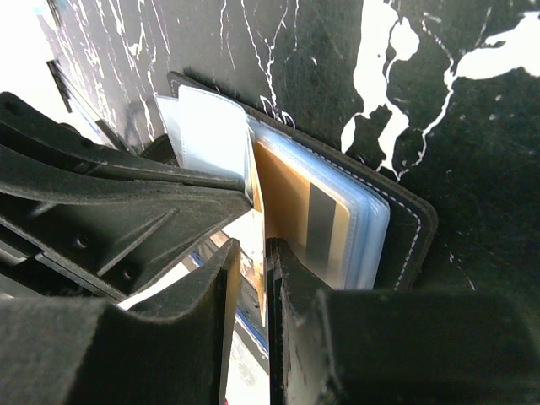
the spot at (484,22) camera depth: 6 centimeters.
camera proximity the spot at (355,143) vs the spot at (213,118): The spot at (355,143).
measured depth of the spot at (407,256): 10 centimeters.
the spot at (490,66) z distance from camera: 7 centimeters.
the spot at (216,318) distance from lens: 8 centimeters.
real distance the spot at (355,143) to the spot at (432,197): 3 centimeters.
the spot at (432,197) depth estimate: 9 centimeters.
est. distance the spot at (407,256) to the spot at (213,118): 10 centimeters.
